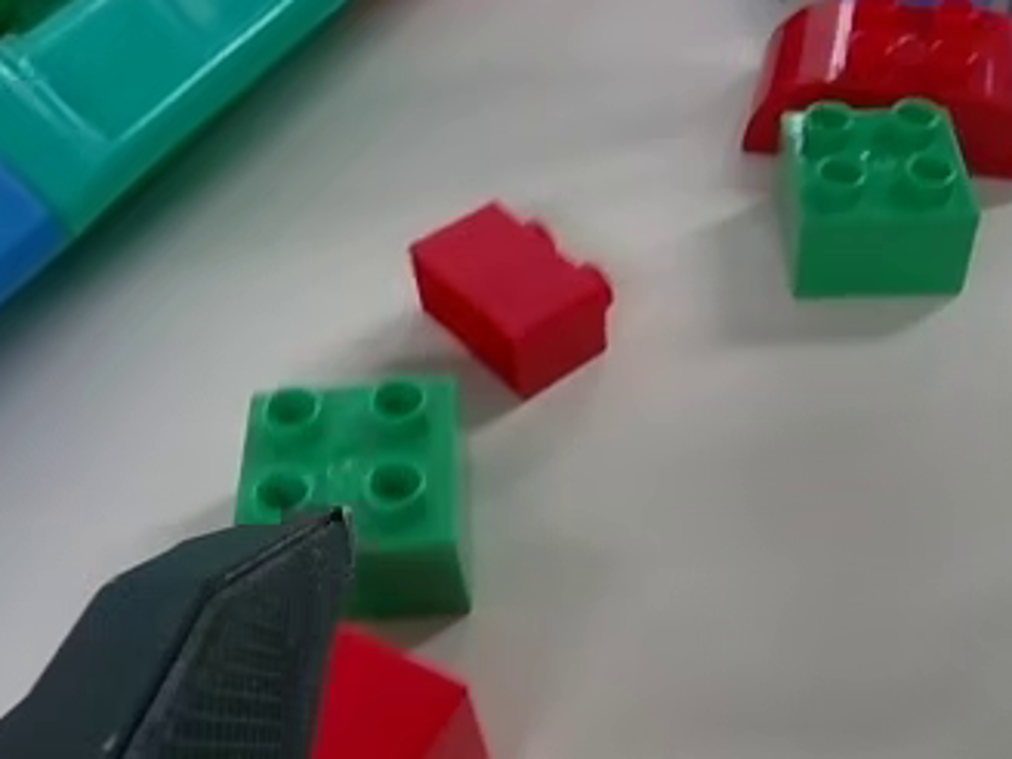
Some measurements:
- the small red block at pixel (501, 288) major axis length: 3.8 cm
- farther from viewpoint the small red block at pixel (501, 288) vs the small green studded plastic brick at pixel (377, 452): the small red block
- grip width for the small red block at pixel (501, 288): 2.4 cm
